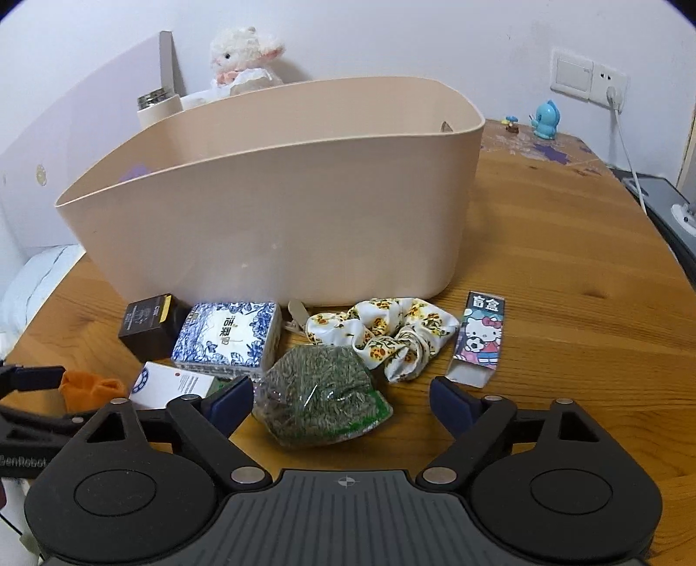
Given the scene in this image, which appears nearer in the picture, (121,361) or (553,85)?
(121,361)

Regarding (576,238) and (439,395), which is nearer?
(439,395)

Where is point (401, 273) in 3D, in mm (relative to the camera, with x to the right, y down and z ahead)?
(30, -18, 182)

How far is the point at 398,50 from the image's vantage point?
458mm

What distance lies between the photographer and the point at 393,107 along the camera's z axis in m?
0.27

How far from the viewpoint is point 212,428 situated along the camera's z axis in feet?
0.24

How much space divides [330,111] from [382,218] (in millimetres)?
201

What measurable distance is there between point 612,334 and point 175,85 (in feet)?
2.98

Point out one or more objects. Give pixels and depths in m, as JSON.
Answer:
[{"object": "floral scrunchie", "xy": [387, 333], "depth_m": 0.173}, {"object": "Hello Kitty box", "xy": [481, 338], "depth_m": 0.164}, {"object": "blue-and-white tissue pack", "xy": [229, 333], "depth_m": 0.184}, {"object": "plush lamb", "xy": [244, 57], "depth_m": 0.428}]

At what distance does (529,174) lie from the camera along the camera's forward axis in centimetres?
34.0

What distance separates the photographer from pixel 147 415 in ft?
0.26

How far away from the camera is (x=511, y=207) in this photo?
0.951ft

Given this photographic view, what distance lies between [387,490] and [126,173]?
1.091 feet

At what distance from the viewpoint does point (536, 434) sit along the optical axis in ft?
0.26

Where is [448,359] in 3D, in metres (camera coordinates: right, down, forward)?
(0.059, 0.032, 0.183)

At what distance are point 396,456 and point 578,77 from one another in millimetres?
689

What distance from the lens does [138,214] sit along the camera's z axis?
14.9 centimetres

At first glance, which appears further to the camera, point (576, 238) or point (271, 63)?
point (271, 63)
